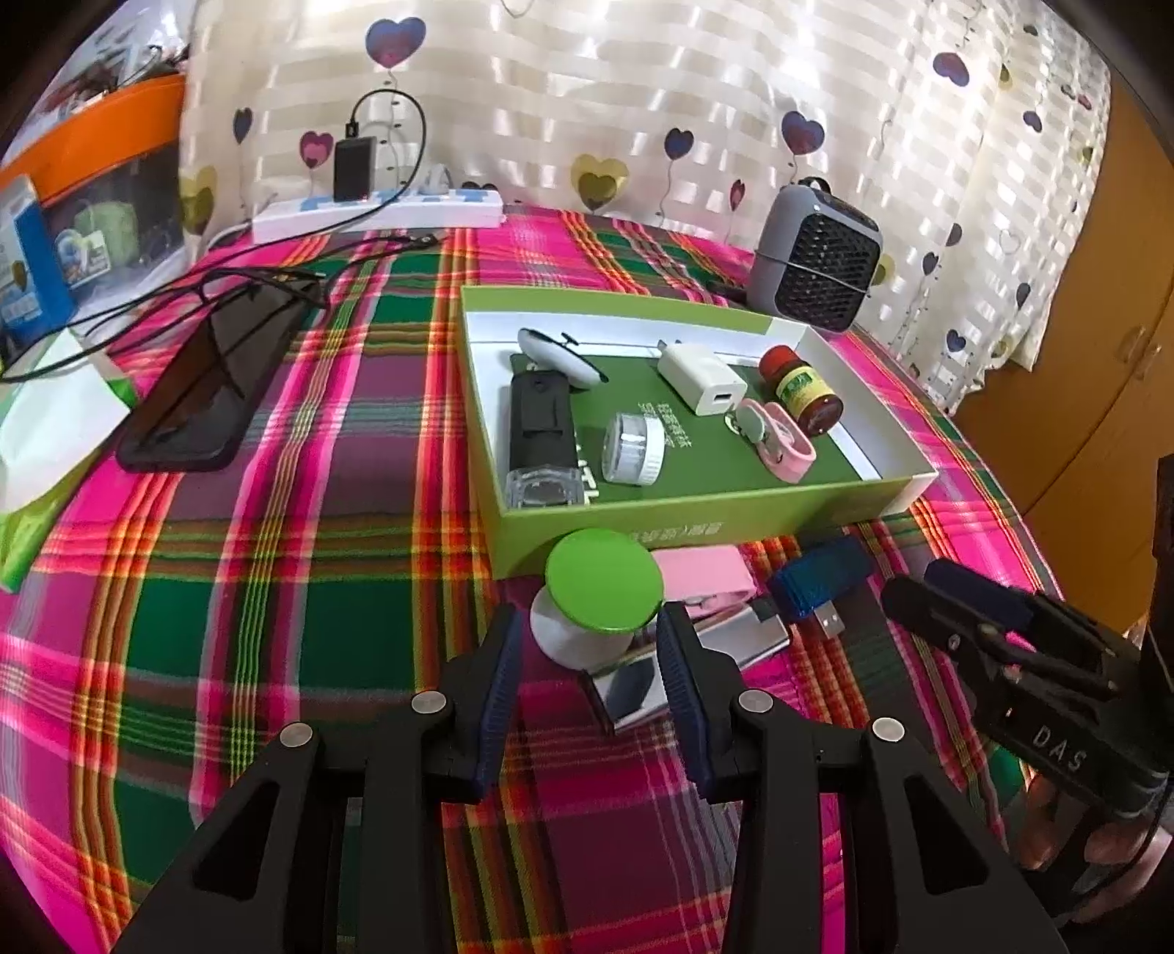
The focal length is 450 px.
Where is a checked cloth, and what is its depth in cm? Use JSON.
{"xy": [250, 624], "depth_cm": 11.2}
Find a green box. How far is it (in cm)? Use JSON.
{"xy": [625, 326], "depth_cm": 24.6}
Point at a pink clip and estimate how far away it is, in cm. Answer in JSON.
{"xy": [784, 448], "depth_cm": 20.0}
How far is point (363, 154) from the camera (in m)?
0.290
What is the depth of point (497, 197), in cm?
37.8
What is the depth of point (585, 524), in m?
0.130
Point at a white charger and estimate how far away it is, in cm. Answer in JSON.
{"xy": [698, 376], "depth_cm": 21.7}
